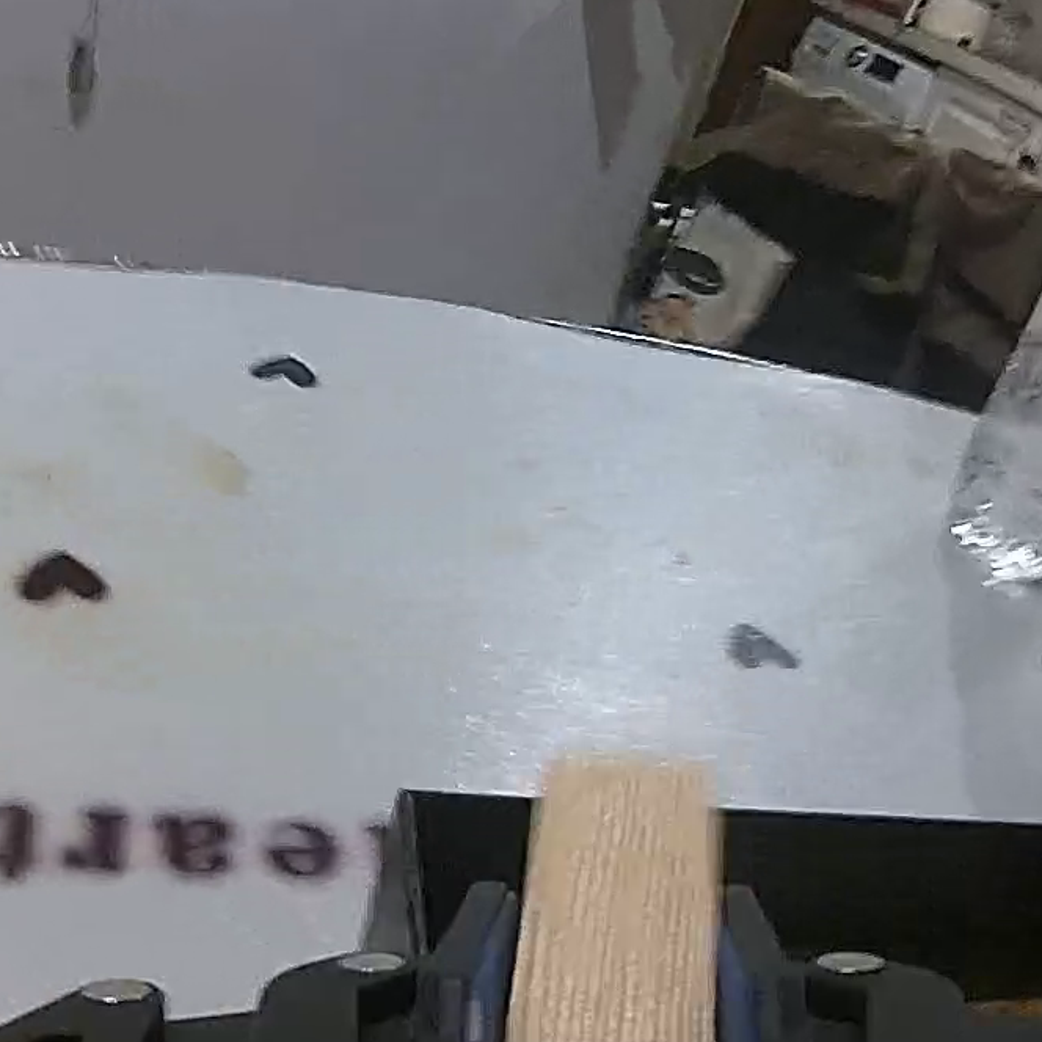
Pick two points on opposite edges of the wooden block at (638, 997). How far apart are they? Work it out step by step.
Physical size ≈ 2.1 cm
Edges: (512, 996), (713, 998)
Apparent size = sqrt((713 - 512)^2 + (998 - 996)^2) = 201 px
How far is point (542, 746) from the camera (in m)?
0.329
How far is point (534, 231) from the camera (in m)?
1.115
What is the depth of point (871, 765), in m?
0.370
